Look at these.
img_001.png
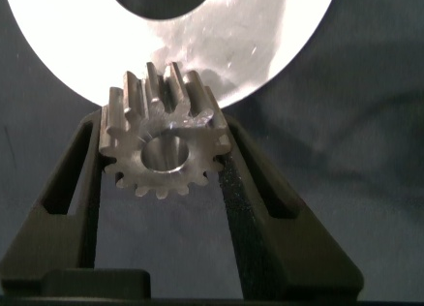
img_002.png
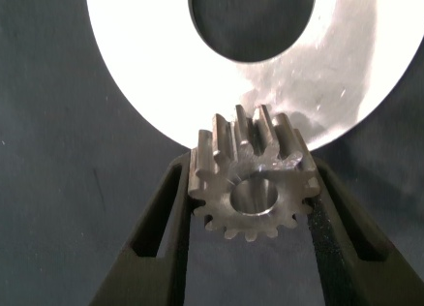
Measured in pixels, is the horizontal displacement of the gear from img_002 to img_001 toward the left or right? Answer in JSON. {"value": "left"}
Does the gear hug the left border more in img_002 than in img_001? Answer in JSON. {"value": "no"}
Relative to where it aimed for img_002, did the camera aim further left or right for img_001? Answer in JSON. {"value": "right"}
